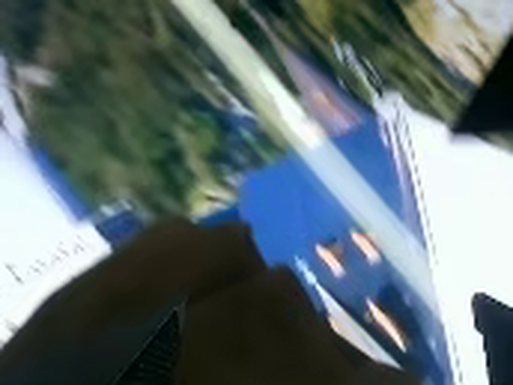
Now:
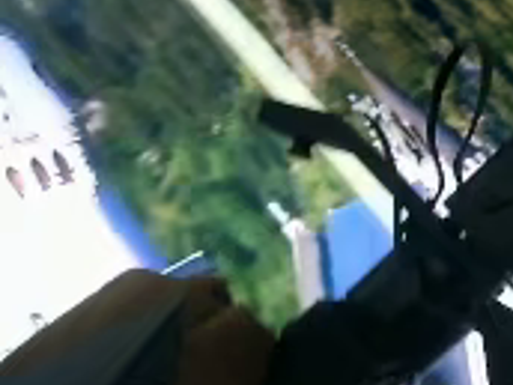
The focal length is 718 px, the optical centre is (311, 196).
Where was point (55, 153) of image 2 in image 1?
out of view
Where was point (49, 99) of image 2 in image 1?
out of view
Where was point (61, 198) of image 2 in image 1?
out of view
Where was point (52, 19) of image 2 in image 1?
out of view
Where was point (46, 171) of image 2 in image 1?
out of view
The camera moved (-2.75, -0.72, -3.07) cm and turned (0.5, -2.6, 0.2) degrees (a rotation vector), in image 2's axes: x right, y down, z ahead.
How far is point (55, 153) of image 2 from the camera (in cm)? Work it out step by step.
Match in image 1: out of view, so can't triangulate
Depth ≈ 43.8 cm
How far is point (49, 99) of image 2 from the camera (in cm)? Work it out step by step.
Match in image 1: out of view, so can't triangulate
Depth ≈ 45.8 cm
